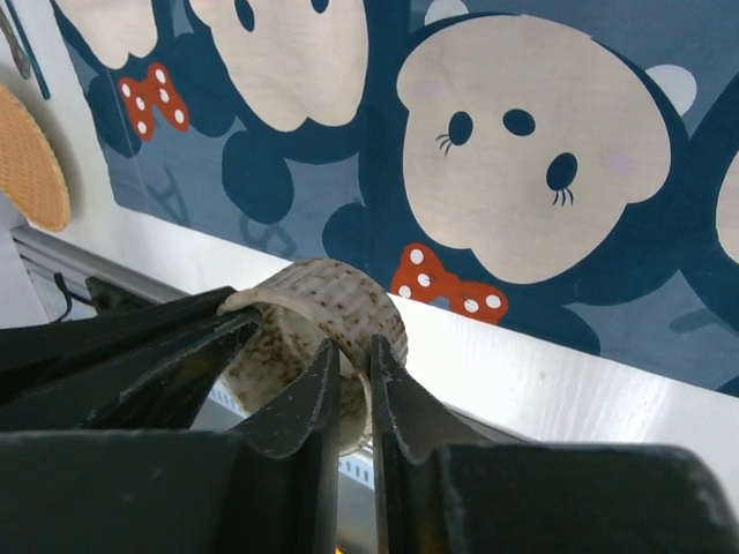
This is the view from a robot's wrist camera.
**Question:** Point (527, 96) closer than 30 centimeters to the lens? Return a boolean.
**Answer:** true

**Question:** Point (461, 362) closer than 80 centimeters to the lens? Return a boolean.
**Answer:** true

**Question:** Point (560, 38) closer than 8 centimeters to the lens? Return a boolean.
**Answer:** false

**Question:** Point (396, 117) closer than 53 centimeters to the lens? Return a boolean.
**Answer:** true

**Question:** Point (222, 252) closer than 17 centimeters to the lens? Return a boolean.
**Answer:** false

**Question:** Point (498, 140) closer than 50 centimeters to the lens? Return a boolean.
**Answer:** true

